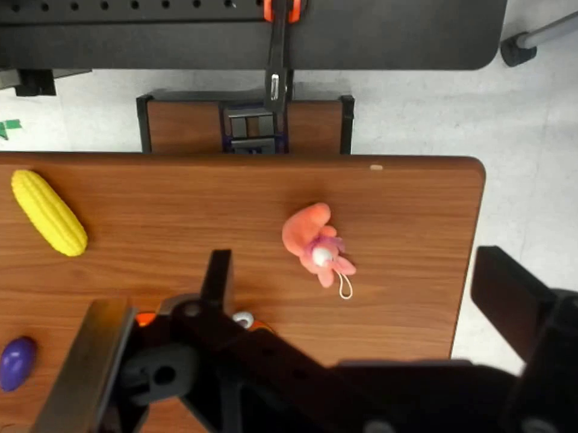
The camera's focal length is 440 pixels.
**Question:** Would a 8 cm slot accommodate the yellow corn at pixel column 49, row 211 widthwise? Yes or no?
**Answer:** yes

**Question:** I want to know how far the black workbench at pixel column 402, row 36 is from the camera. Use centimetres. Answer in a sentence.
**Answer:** From the viewpoint of this photo, the black workbench at pixel column 402, row 36 is 35.2 cm away.

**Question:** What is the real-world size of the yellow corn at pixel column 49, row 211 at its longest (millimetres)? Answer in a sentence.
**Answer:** Lengthwise, the yellow corn at pixel column 49, row 211 comes in at around 97 mm.

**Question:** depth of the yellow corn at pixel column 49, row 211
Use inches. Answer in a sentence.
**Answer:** The yellow corn at pixel column 49, row 211 is at a depth of 16.4 in.

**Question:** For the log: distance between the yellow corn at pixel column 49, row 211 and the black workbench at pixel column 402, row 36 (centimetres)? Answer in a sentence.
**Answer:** From the yellow corn at pixel column 49, row 211 to the black workbench at pixel column 402, row 36 it is 35.1 cm.

